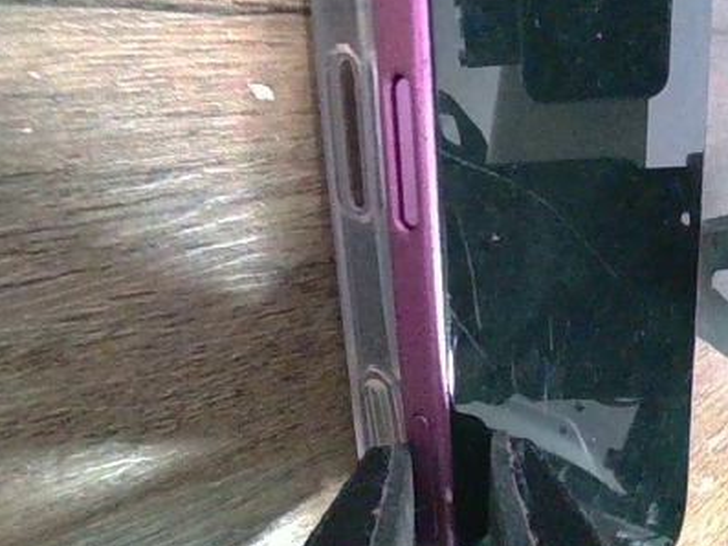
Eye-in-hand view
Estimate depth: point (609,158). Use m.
Estimated at 0.097 m.
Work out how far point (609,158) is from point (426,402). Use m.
Around 0.042 m, point to point.
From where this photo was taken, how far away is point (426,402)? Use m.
About 0.092 m.
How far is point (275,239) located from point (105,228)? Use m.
Estimated: 0.020 m.
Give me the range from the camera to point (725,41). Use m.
The camera is 0.147 m from point (725,41).
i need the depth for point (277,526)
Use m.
The depth is 0.100 m.
